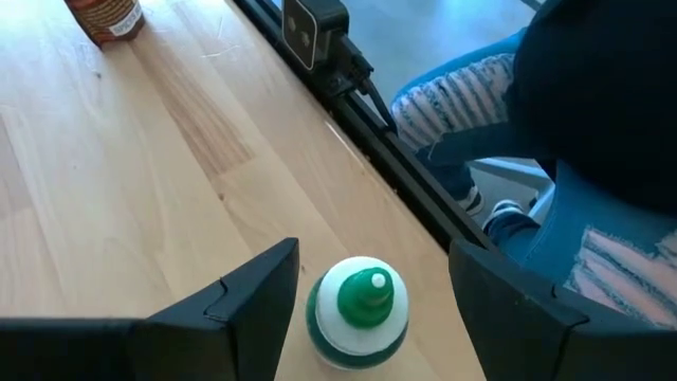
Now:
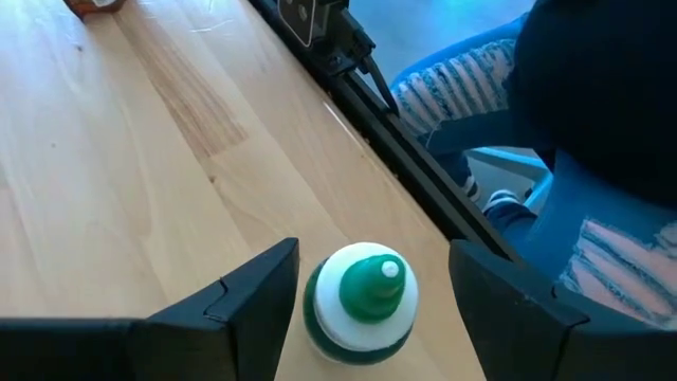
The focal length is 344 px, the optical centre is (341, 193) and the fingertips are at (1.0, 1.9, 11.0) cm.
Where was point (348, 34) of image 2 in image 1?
[348, 58]
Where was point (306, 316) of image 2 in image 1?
[308, 324]
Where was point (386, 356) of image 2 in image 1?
[382, 359]
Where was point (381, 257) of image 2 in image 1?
[372, 269]
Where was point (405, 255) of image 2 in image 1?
[398, 267]
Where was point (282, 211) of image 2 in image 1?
[287, 226]
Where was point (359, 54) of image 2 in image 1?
[358, 77]
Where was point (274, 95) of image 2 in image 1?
[279, 116]
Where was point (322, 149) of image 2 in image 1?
[324, 167]
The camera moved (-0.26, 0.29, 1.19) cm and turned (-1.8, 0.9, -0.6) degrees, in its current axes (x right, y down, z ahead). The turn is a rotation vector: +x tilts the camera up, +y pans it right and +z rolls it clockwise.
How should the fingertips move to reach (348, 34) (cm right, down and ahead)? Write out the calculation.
Same point in image 1: (348, 58)
Lens distortion: small, but the shift is too small to rely on once the turn is undone
Estimated depth: about 21.1 cm
Right of the camera: about 0.4 cm
Down from the camera: about -9.9 cm
Offset = (right, down, depth) - fingertips = (0.4, -9.9, 21.1) - (1.0, 1.9, 11.0) = (-0.6, -11.8, 10.1) cm
Between the fingers? no
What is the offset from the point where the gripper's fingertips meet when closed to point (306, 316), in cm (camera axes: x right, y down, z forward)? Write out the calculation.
Same point in image 1: (308, 324)
Lens distortion: small
Without the rotation = (308, 324) rotated by (1.8, -0.9, 0.6) degrees = (302, 312)
Shift in x = 302 - 306 = -4 px, too small to triangulate
Estimated depth: about 10.4 cm
Right of the camera = (x - centre x) * depth / focal length = (306 - 341) * 10.4 / 344 = -1.1 cm
Down from the camera = (y - centre y) * depth / focal length = (316 - 193) * 10.4 / 344 = 3.7 cm
Offset = (right, down, depth) - fingertips = (-1.1, 3.7, 10.4) - (1.0, 1.9, 11.0) = (-2.1, 1.8, -0.6) cm
Between the fingers? maybe
